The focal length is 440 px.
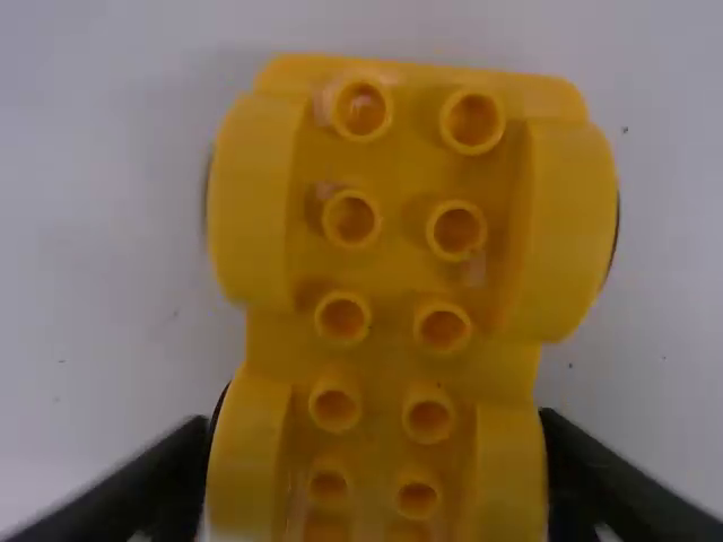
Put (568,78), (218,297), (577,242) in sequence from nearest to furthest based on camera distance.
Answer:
1. (577,242)
2. (568,78)
3. (218,297)

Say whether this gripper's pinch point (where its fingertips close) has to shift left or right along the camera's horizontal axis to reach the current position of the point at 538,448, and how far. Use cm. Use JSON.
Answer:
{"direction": "right", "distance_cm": 2.7}

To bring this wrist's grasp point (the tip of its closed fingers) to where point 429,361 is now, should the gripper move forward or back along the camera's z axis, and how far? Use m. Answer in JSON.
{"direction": "back", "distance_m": 0.020}

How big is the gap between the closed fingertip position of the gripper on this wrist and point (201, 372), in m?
0.046

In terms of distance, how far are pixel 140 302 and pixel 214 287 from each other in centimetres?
1.9

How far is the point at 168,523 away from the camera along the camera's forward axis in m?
0.074

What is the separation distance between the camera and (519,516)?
6.8 centimetres

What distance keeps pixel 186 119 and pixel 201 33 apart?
1.7 cm

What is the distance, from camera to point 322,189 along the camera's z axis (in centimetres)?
6.8

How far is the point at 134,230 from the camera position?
0.100 meters

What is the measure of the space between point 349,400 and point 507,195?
0.043 m

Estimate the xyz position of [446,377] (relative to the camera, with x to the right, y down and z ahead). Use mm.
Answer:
(13, 18, 75)

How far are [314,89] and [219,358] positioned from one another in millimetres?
68

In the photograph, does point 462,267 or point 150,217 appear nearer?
point 462,267

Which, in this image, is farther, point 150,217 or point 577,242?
point 150,217

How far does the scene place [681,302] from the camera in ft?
0.297

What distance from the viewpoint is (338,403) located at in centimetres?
7.7

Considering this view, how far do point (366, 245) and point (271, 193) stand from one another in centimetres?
1.6

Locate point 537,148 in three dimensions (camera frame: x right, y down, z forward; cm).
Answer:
(2.3, -1.8, 6.1)

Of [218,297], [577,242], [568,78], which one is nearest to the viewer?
[577,242]

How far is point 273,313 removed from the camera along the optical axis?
7.5 cm

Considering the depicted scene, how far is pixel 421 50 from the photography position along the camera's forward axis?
8.3 centimetres

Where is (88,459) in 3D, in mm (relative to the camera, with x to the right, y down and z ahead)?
(-78, 51, 120)

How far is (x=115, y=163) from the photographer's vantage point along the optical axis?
95 millimetres

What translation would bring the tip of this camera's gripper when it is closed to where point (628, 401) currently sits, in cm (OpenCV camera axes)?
(5.7, -0.6, 0.3)

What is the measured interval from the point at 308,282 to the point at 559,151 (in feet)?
0.139

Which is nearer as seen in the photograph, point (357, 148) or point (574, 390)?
point (357, 148)
